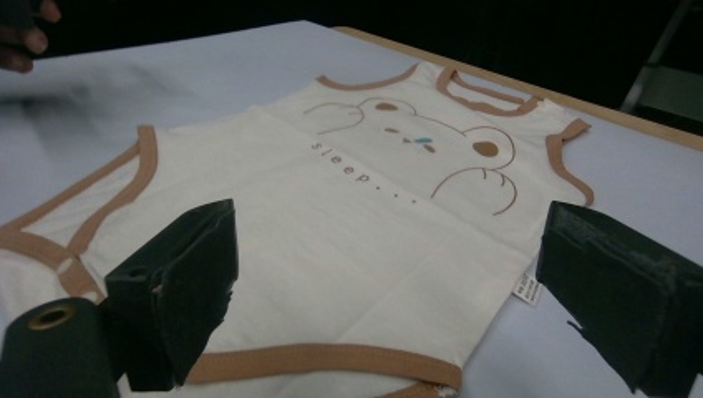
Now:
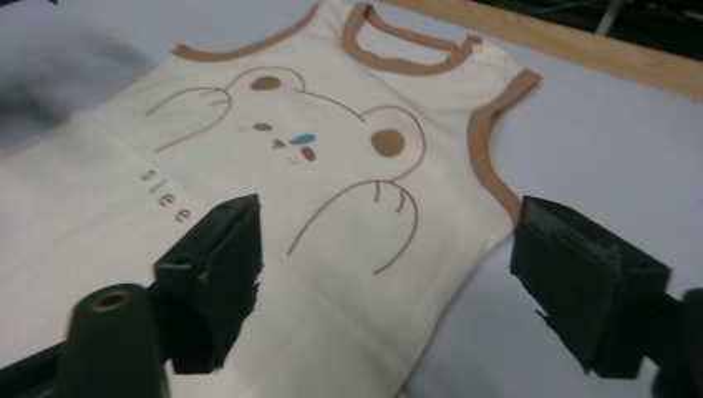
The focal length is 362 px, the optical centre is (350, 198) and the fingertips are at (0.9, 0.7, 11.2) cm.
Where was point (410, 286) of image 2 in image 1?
[520, 223]
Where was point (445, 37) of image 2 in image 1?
[514, 95]
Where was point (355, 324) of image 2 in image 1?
[488, 237]
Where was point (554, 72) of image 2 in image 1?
[597, 125]
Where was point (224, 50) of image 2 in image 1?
[352, 84]
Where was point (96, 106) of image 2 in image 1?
[267, 104]
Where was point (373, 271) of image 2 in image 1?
[493, 213]
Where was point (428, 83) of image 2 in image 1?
[508, 120]
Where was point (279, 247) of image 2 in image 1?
[425, 194]
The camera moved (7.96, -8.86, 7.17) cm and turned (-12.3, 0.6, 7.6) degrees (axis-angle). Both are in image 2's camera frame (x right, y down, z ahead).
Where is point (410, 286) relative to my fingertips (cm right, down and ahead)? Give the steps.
In image 1: (520, 223)
Lens distortion: small
Without the rotation = (520, 223) rotated by (12.3, -0.6, -7.6) degrees = (515, 122)
Disparity in y = 122 - 286 = -164 px
Pixels from centre = 122 - 198 = -76 px
Depth = (focal length * move down - pixels from centre * move ahead) / disparity = (362 * (-8.86) - (-76) * 7.17) / (-164) = (-3207.32 - (-544.92)) / (-164) = -2662.4 / (-164) = 16.2 cm
Right of the camera = (x - centre x) * depth / focal length = (410 - 350) * 16.2 / 362 = 2.7 cm
Down from the camera = (y - centre y) * depth / focal length = (286 - 198) * 16.2 / 362 = 3.9 cm
Offset = (right, down, depth) - fingertips = (2.7, 3.9, 16.2) - (0.9, 0.7, 11.2) = (1.8, 3.2, 5.0) cm
Between the fingers? no
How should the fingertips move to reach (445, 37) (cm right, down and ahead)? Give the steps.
In image 1: (514, 95)
Lens distortion: small
Without the rotation = (514, 95) rotated by (12.3, -0.6, -7.6) degrees = (503, -19)
Disparity in x = 503 - 445 = 58 px
Pixels from centre = 503 - 350 = 153 px
Depth = (focal length * move right - pixels from centre * move ahead) / disparity = (362 * 7.96 - 153 * 7.17) / 58 = (2881.52 - 1097.01) / 58 = 1784.51 / 58 = 30.8 cm
Right of the camera ~ 8.1 cm
Down from the camera ~ -13.8 cm
Offset = (right, down, depth) - fingertips = (8.1, -13.8, 30.8) - (0.9, 0.7, 11.2) = (7.2, -14.5, 19.6) cm
Between the fingers? no
